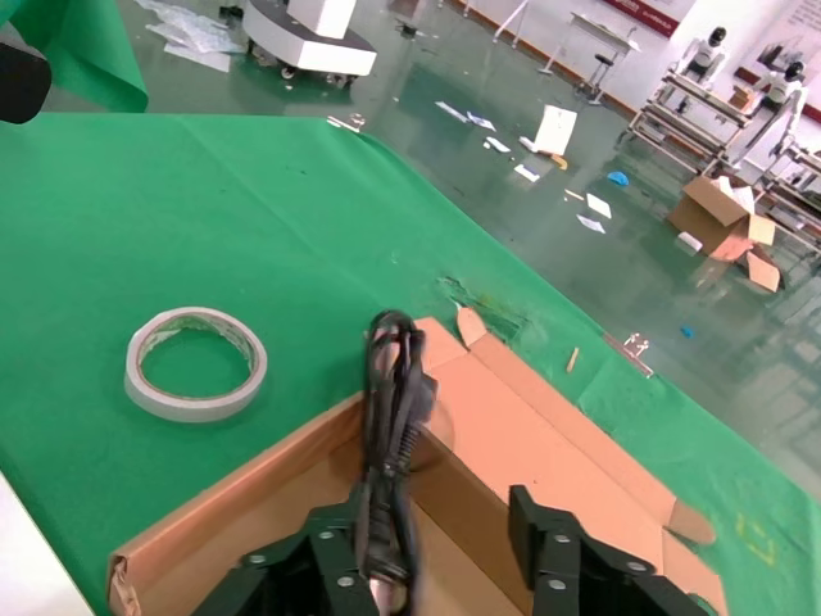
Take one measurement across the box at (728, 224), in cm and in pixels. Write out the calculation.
True span ≈ 63.7 cm
Edge pixels: (687, 186), (752, 246)
Span in the image = √((752 − 687)² + (246 − 186)²) = 88 px
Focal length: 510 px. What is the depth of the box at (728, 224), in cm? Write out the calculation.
Distance from the camera = focal length × true span ÷ span in the image = 510 × 63.7 ÷ 88 = 369.2 cm
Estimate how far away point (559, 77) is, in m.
6.682
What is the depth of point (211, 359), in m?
0.359
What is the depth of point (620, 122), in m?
6.346
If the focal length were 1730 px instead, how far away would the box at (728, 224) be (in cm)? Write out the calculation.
Distance from the camera = focal length × true span ÷ span in the image = 1730 × 63.7 ÷ 88 = 1252.3 cm
